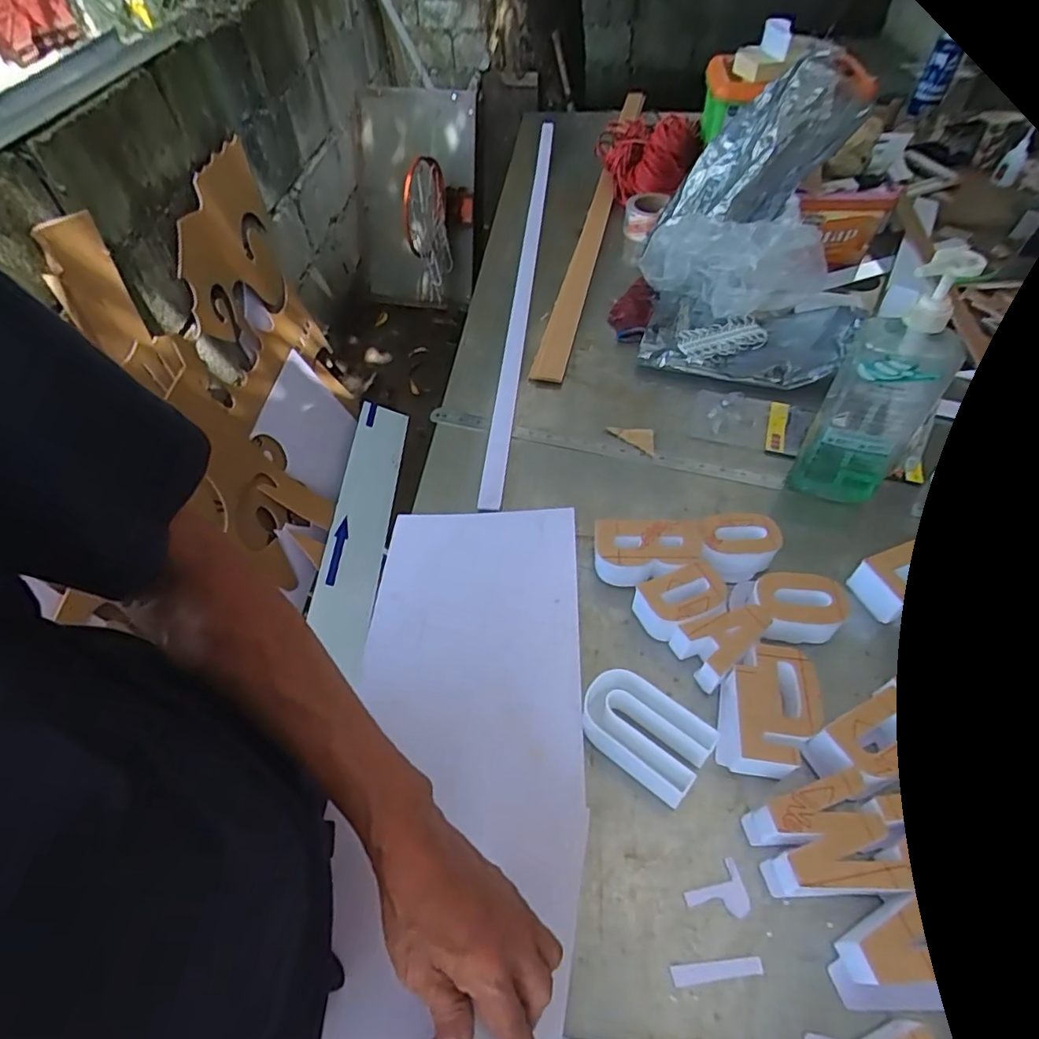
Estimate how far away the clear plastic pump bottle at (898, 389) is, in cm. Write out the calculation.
Endpoints: (965, 246), (823, 500)
Real size: about 30.7 cm
Size in pixels = sqrt((965 - 823)^2 + (500 - 246)^2) = 291 px
Focal length: about 570 px
Distance from the camera = focal length * real size / size in pixels = 570 * 30.7 / 291 = 60.1 cm
